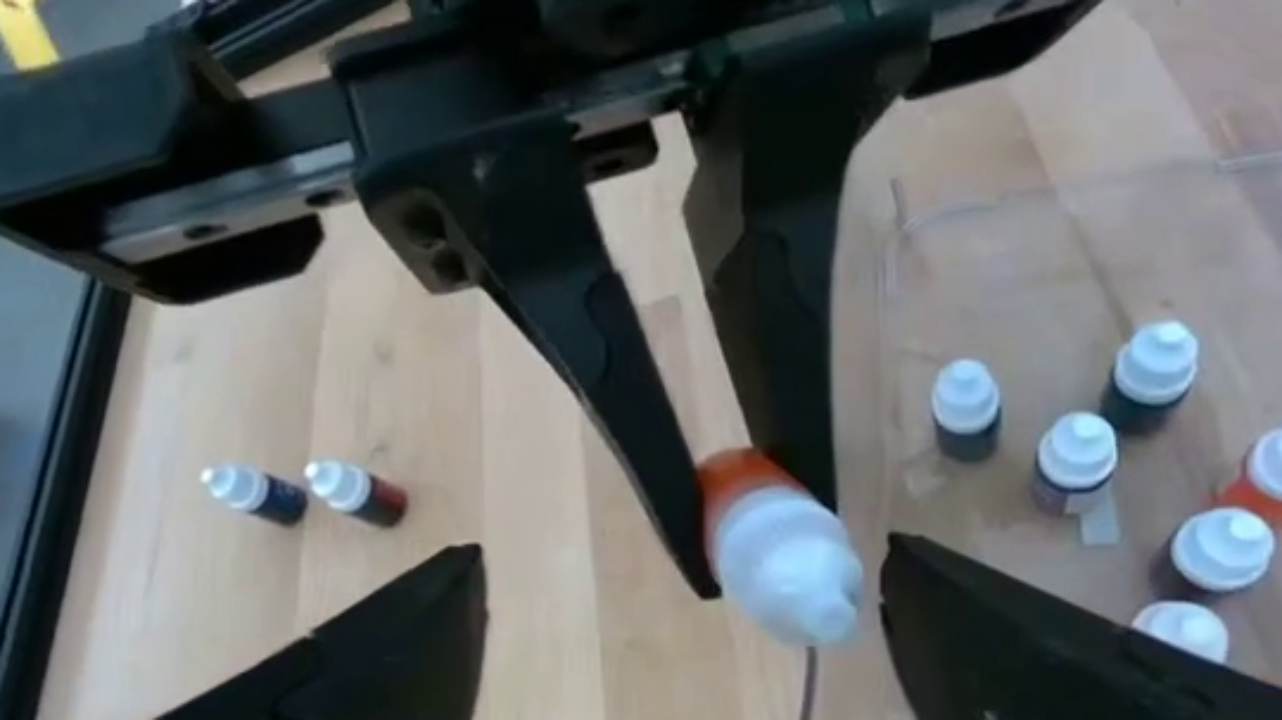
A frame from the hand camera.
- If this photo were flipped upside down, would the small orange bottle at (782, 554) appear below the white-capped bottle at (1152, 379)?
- no
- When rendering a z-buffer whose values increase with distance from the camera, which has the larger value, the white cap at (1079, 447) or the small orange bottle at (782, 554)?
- the white cap
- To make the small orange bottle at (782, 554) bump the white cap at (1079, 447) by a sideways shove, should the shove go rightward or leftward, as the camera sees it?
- rightward
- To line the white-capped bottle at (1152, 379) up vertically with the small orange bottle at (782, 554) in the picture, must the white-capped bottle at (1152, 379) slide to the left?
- yes
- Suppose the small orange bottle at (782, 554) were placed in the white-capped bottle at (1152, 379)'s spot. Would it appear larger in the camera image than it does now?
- no
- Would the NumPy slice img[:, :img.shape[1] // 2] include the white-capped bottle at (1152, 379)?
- no
